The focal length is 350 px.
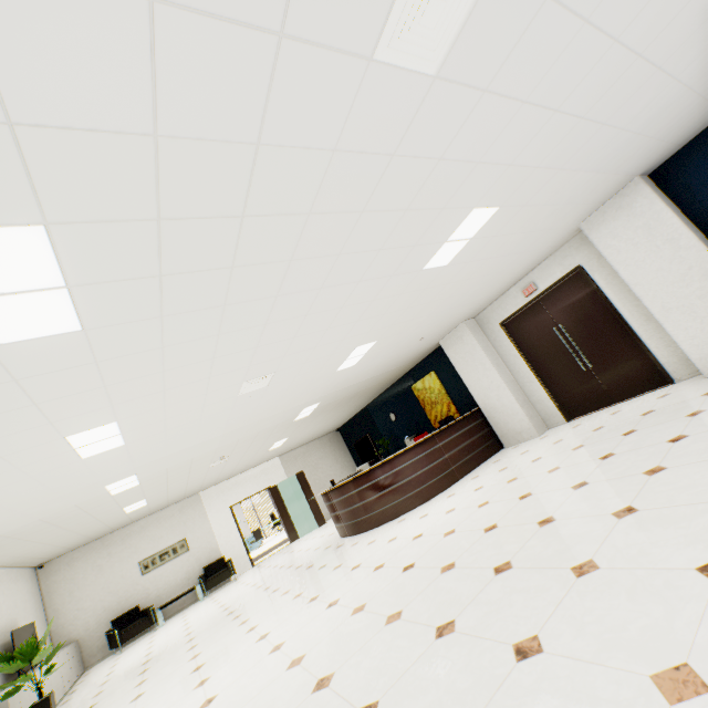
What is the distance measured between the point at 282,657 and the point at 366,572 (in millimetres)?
1523

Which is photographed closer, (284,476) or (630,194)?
(630,194)

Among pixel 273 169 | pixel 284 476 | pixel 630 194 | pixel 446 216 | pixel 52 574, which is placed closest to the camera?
pixel 273 169

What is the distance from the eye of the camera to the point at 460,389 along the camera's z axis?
952 cm

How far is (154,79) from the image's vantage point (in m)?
1.44

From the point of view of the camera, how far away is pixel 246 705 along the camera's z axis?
9.92 ft

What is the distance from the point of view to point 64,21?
3.88ft

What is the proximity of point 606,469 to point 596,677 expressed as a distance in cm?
281

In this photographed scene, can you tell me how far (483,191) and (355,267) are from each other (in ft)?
4.81

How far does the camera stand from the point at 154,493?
8.79m

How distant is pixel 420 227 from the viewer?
3.52 meters

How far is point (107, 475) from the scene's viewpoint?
569 cm

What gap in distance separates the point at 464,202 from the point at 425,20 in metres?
1.92

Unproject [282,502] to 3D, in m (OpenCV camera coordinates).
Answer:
(-2.63, 5.49, 13.05)

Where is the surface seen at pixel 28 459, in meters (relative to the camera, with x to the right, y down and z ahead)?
(-3.56, 1.15, 3.87)

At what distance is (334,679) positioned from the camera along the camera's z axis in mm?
2684

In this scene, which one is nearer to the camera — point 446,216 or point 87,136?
point 87,136

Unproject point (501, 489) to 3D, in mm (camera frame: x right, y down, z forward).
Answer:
(2180, 2001, 5227)

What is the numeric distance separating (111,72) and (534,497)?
501cm

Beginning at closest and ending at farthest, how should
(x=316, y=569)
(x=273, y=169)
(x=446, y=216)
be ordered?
(x=273, y=169), (x=446, y=216), (x=316, y=569)

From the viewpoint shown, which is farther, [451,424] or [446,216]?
[451,424]

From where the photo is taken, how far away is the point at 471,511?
495cm

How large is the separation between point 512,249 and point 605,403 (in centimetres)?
378
